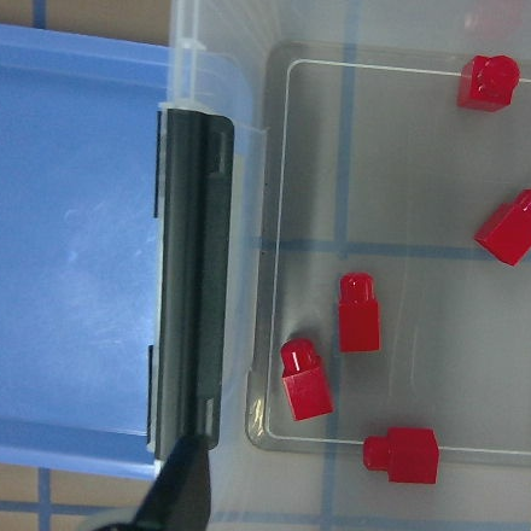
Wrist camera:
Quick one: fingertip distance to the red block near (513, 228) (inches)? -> 11.3 inches
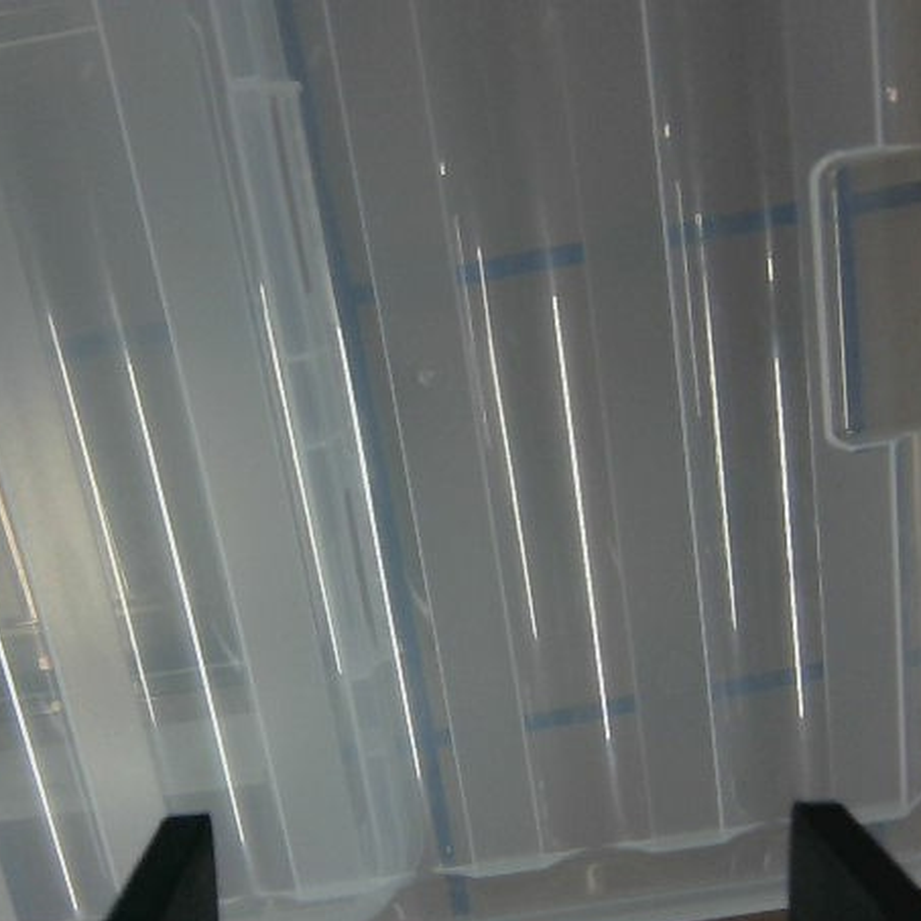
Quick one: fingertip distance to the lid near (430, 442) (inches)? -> 5.8 inches
